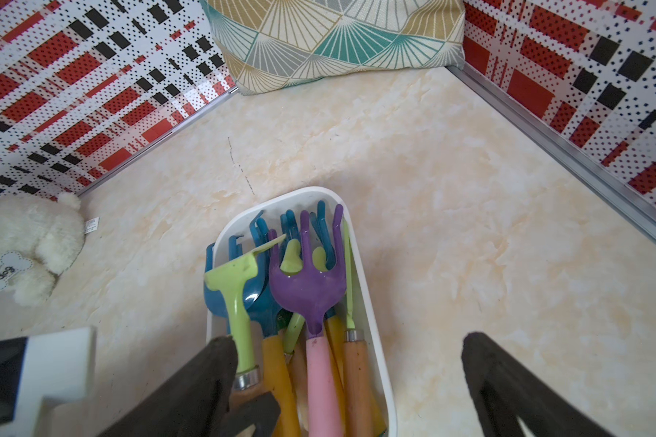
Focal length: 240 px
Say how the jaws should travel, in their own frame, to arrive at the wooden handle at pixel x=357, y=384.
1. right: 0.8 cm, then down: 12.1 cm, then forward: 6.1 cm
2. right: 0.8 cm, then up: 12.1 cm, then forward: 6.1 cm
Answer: 1
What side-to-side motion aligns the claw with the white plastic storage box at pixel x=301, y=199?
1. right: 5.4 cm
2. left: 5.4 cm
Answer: 2
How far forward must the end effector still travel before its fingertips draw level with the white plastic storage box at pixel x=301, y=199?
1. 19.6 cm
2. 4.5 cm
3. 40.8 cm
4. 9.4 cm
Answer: 1
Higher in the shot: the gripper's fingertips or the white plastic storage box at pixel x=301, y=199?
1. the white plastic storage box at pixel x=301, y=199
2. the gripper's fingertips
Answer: 1
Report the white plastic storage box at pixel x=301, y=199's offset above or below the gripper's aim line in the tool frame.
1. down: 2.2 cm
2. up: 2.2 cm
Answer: 1
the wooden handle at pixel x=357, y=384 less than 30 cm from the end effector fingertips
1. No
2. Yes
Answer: 2
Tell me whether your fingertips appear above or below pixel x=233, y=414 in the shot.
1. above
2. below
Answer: 1
